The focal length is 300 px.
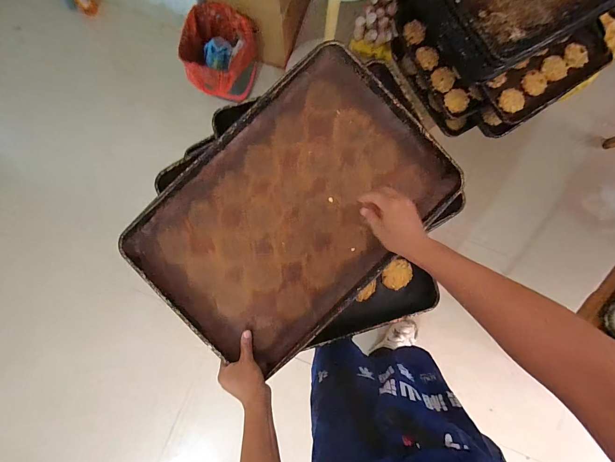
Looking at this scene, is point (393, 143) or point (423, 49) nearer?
point (393, 143)

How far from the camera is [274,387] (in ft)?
4.034

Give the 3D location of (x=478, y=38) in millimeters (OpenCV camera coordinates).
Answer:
(440, -494, 766)

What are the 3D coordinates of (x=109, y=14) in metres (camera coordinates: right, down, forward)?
(-0.870, -0.948, 1.308)

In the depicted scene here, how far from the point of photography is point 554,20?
31.89 inches

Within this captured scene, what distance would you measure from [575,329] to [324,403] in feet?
1.425

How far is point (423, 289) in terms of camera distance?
712mm

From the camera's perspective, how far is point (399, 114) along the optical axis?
1.981 ft

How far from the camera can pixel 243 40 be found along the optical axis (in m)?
1.121

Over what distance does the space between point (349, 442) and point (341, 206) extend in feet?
1.360

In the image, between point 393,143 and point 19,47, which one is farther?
point 19,47

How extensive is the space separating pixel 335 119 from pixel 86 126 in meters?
1.699

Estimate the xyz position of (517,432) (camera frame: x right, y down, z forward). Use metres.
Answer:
(0.883, 0.849, 1.257)

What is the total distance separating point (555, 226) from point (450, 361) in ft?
2.605

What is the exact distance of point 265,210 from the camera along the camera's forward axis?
632 millimetres

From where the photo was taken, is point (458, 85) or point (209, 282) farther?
point (458, 85)

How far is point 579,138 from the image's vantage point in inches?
55.81

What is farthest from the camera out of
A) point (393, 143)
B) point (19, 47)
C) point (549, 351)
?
point (19, 47)

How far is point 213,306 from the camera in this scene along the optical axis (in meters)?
0.623

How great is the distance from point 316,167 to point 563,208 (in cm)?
163.7

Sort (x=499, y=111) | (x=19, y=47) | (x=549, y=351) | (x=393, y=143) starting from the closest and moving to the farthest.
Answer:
(x=549, y=351)
(x=393, y=143)
(x=499, y=111)
(x=19, y=47)

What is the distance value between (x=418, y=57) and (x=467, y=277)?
2.731 ft

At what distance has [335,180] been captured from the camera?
0.626 meters
